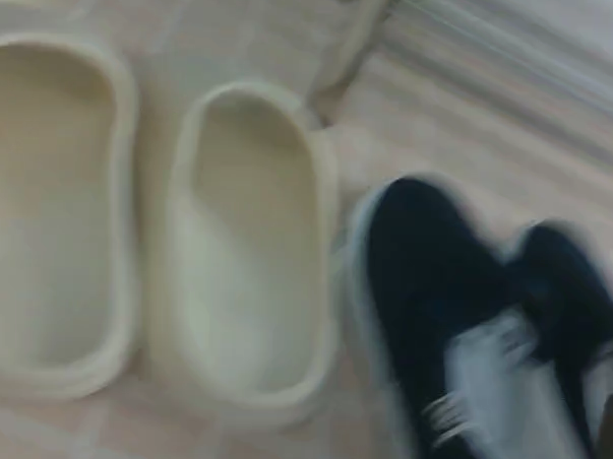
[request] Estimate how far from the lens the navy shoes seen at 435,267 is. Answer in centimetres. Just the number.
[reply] 46.7
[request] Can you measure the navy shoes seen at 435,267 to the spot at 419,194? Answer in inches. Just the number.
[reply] 2.6
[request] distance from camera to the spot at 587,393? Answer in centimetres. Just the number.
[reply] 44.7
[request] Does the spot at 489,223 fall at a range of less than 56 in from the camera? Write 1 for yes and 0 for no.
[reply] 1
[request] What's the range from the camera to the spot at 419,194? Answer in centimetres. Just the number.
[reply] 51.8
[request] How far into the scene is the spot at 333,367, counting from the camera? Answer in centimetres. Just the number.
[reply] 46.5
